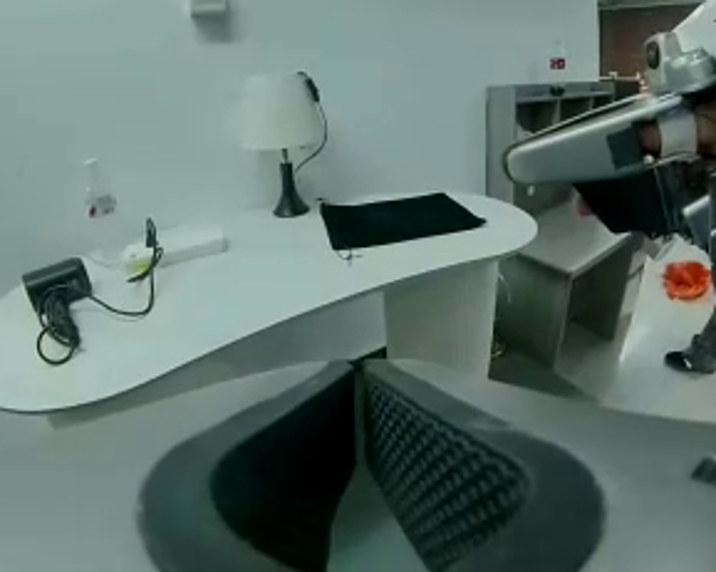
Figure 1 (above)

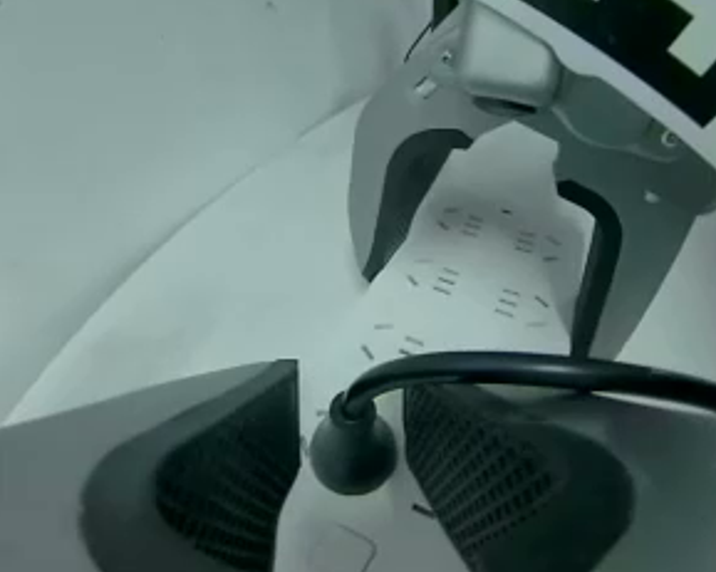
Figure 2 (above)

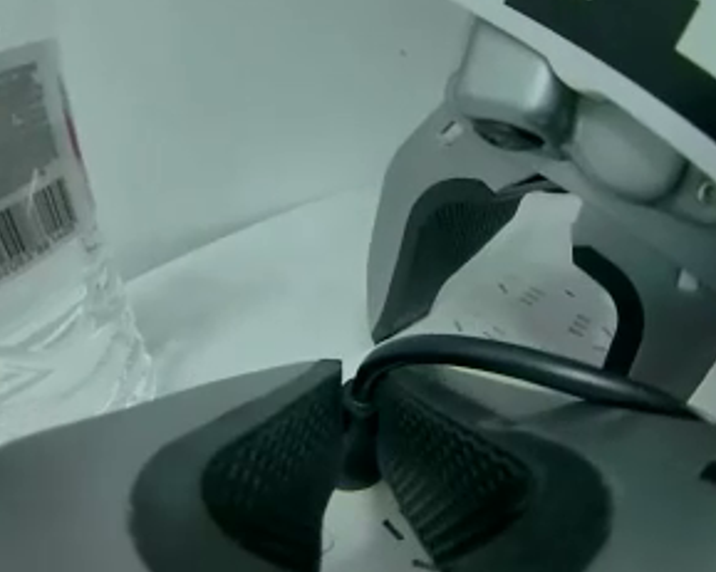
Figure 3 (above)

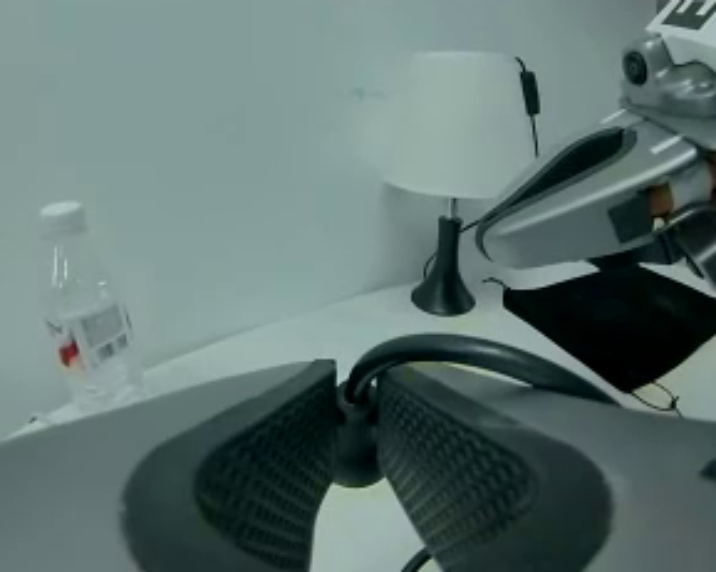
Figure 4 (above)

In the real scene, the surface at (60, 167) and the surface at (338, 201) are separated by 341mm, point to point.
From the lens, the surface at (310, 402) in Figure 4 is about 107mm away.
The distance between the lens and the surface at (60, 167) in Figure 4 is 299mm.
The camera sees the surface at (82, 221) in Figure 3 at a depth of 83mm.
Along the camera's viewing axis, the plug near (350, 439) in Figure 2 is 112mm out.
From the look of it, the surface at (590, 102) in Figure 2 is 75mm from the camera.
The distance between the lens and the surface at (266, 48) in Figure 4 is 366mm.
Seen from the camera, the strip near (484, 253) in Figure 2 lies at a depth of 180mm.
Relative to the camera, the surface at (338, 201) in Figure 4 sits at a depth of 508mm.
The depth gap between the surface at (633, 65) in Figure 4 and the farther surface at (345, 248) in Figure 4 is 412mm.
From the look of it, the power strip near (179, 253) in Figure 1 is 741mm from the camera.
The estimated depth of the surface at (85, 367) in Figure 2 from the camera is 173mm.
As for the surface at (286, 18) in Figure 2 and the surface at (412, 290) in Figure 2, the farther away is the surface at (286, 18) in Figure 2.
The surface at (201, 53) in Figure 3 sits 184mm from the camera.
